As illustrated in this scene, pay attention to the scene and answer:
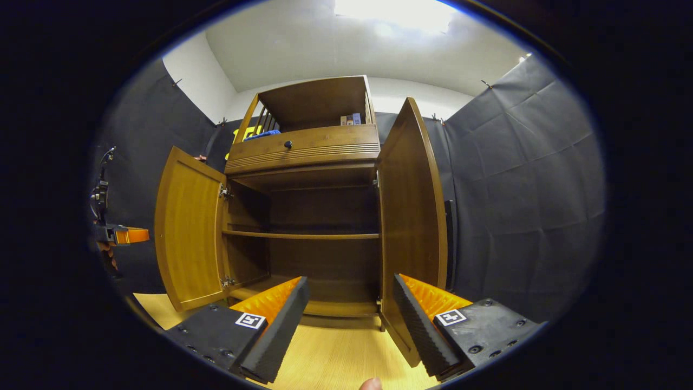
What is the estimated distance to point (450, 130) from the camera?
1197 mm

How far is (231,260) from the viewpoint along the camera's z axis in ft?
1.71

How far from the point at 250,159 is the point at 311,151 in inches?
9.12

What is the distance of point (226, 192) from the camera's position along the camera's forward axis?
1.673 ft

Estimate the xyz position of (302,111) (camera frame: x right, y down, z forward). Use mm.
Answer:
(-282, -629, 939)

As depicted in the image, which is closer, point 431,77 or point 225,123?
point 225,123

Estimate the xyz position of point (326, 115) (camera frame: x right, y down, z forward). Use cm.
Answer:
(-13.4, -60.9, 99.0)

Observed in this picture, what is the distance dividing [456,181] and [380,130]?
29.19 inches

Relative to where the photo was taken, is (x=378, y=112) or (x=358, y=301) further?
(x=378, y=112)

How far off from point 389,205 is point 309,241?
1.713 ft

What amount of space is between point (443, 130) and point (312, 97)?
1.14m

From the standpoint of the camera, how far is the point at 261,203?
2.379ft

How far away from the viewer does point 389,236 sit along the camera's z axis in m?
0.38

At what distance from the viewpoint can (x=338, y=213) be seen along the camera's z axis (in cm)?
76.8

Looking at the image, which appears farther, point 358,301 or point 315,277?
point 315,277

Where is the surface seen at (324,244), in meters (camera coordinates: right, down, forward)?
(-0.106, 0.234, 0.771)

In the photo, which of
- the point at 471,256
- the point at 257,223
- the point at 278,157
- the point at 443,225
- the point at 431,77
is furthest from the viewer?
the point at 431,77

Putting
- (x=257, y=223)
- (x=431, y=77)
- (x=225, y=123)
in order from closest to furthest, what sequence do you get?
1. (x=257, y=223)
2. (x=225, y=123)
3. (x=431, y=77)

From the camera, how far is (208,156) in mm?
998

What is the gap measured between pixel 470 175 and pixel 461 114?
625 millimetres

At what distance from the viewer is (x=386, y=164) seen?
40.3 centimetres

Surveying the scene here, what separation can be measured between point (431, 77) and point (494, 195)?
102.13 inches

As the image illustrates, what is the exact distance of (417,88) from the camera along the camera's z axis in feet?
6.43
